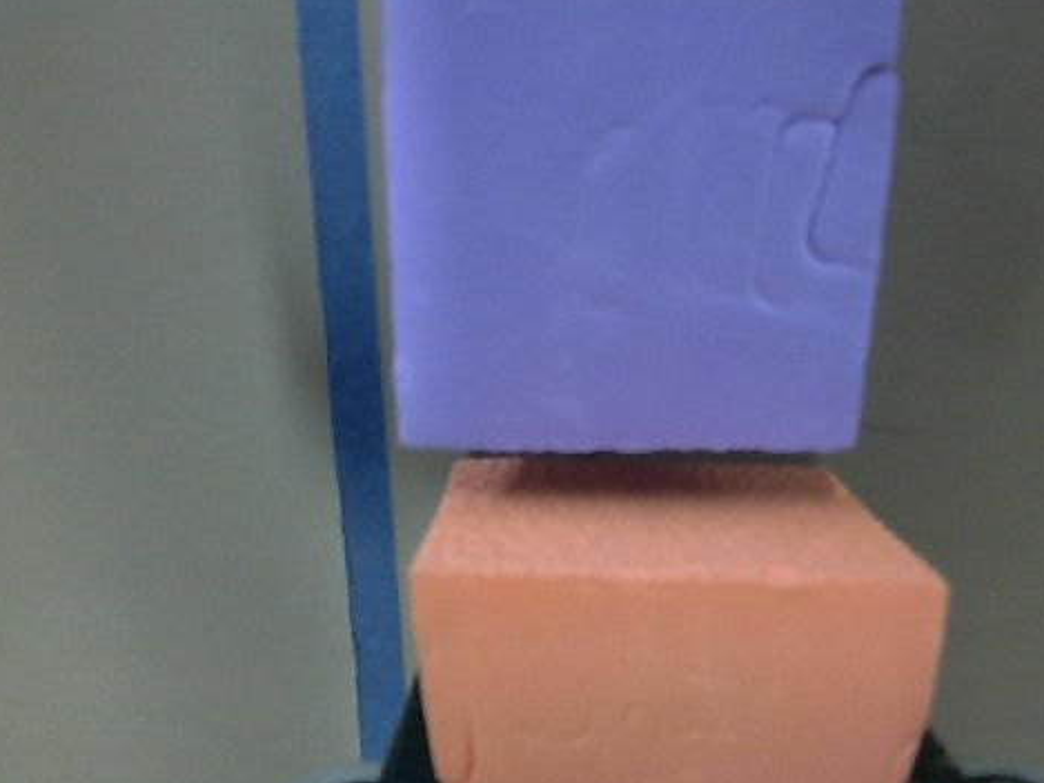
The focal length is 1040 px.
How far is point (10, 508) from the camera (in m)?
0.193
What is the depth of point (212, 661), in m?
0.202
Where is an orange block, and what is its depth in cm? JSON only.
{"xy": [673, 699], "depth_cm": 11.8}
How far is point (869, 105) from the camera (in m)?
0.115
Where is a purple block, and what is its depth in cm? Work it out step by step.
Location: (635, 185)
Opposite edges: (388, 186), (889, 186)
Span in the image = 889 - 388 = 501 px
True span ~ 5.7 cm
Depth = focal length * true span / span in the image = 1040 * 5.7 / 501 = 11.8 cm
